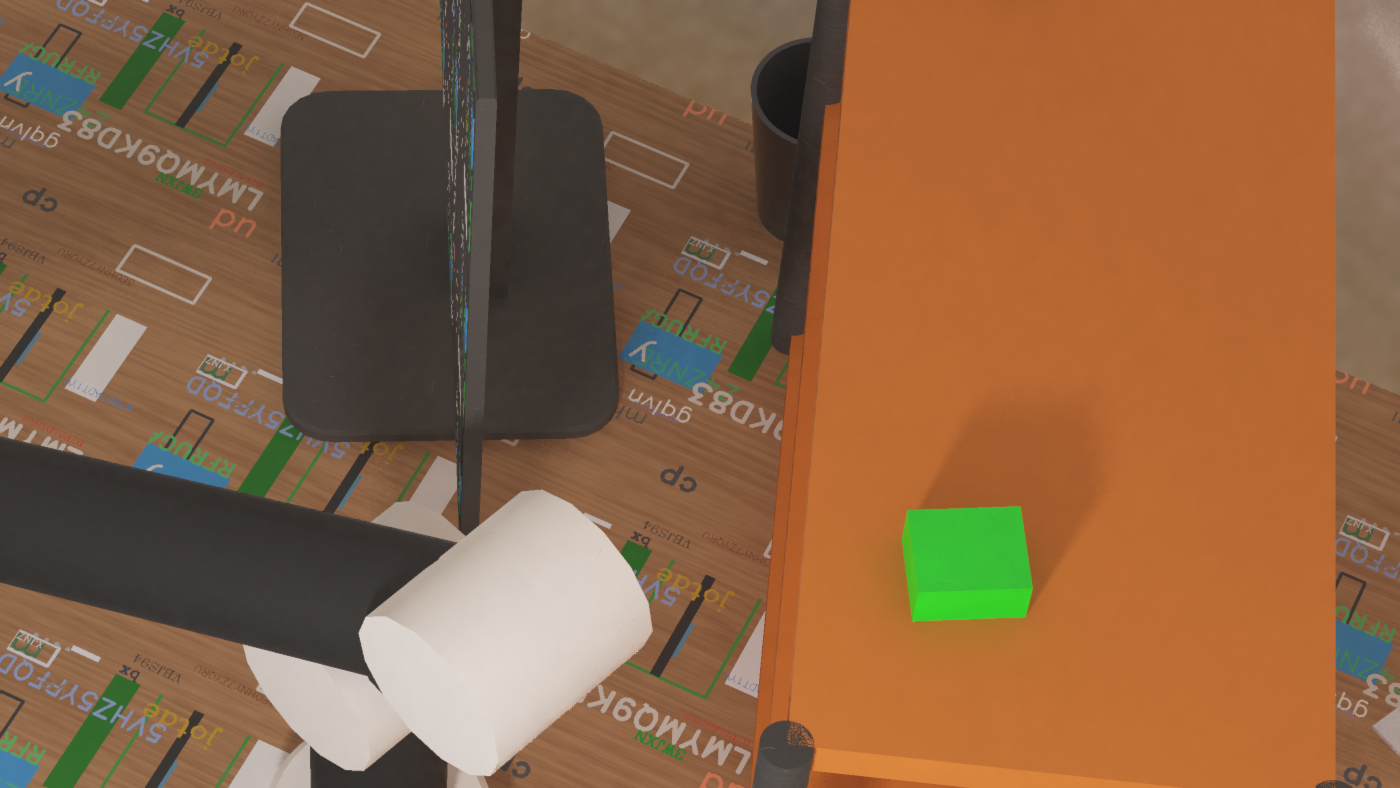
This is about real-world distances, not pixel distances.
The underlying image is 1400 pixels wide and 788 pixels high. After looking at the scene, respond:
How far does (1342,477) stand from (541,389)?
16.14 inches

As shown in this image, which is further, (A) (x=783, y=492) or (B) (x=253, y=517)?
(A) (x=783, y=492)

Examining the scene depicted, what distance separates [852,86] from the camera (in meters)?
1.728

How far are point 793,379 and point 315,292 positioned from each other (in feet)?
0.817

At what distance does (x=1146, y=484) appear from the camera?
1.625 m

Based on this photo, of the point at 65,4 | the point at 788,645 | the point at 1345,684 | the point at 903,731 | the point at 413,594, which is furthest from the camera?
the point at 65,4

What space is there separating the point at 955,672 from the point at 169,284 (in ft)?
2.272

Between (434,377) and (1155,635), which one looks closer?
(1155,635)

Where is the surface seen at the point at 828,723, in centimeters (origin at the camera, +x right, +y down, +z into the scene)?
(4.8, 12.3, 155.4)

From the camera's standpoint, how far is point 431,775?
1.861 m

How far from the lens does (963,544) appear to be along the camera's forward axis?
1579mm

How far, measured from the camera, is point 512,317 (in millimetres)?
2124

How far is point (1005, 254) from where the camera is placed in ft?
5.525

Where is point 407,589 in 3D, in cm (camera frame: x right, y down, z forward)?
(-11.8, 7.9, 167.7)

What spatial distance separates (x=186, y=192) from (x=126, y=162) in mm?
37

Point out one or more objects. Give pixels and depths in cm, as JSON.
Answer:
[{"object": "monitor", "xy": [397, 257], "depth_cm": 214.1}]

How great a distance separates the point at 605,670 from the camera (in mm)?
1690

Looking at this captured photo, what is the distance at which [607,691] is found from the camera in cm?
201.5
